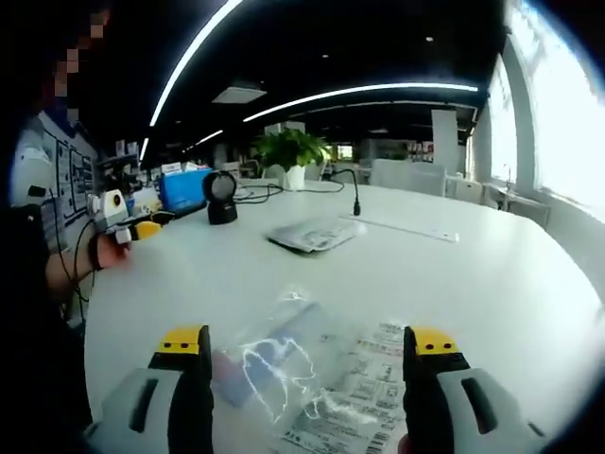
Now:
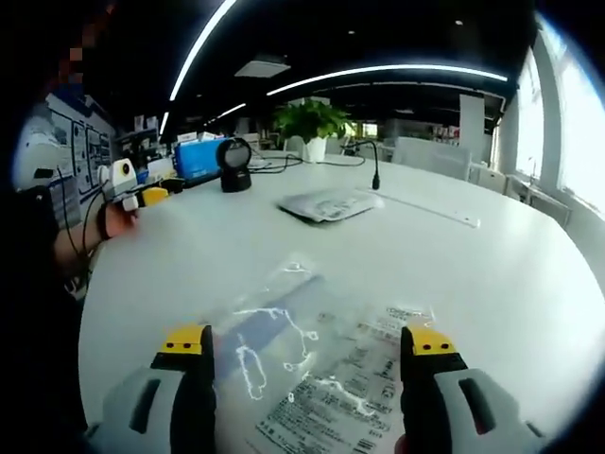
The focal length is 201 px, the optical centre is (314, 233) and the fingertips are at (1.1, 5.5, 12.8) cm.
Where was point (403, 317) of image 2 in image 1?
[395, 331]
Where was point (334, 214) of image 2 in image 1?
[321, 243]
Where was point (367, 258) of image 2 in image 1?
[356, 283]
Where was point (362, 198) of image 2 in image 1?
[346, 226]
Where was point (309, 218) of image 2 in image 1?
[299, 248]
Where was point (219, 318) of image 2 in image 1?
[227, 350]
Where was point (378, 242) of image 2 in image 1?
[365, 267]
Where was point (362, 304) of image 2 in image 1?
[358, 323]
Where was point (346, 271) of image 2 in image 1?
[339, 297]
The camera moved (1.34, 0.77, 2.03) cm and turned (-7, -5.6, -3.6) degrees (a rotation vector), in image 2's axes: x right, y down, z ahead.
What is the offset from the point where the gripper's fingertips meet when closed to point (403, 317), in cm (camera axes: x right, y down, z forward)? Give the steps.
Same point in image 1: (395, 331)
Lens distortion: too large to triangulate
Estimated depth ≈ 14.3 cm
Right of the camera ≈ 7.2 cm
Down from the camera ≈ 6.9 cm
From the fingertips = (right, down, depth) − fingertips = (7.2, 6.9, 14.3) − (1.1, 5.5, 12.8) = (6.1, 1.4, 1.5) cm
Between the fingers? no
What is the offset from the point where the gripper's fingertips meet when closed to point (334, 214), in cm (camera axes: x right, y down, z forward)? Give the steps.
Same point in image 1: (321, 243)
Lens distortion: small
Corrected for the turn = (321, 243) rotated by (7, 5.6, 3.6) degrees = (341, 219)
Shift in x = 341 − 334 = 7 px, too small to triangulate
Estimated depth ≈ 29.9 cm
Right of the camera = (x − centre x) × depth ÷ focal length = (334 − 314) × 29.9 ÷ 201 = 3.0 cm
Down from the camera = (y − centre y) × depth ÷ focal length = (214 − 233) × 29.9 ÷ 201 = -2.8 cm
From the fingertips = (right, down, depth) − fingertips = (3.0, -2.8, 29.9) − (1.1, 5.5, 12.8) = (1.9, -8.3, 17.1) cm
Between the fingers? no
